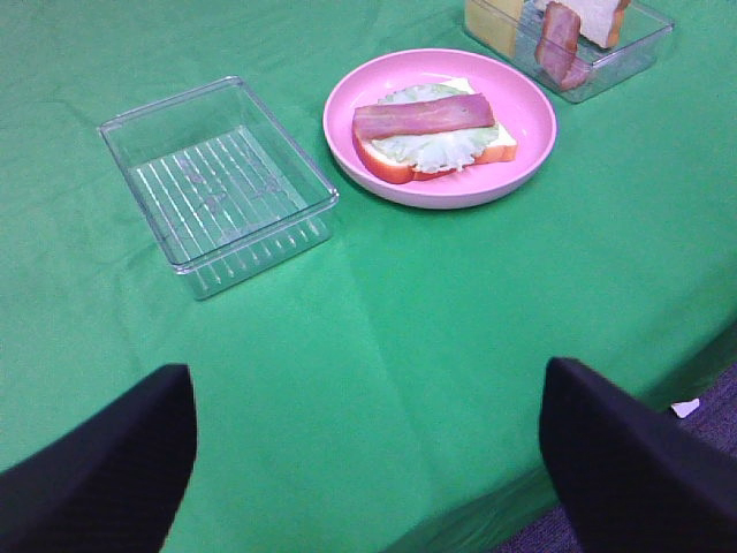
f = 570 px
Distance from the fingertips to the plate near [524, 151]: 442 millimeters.
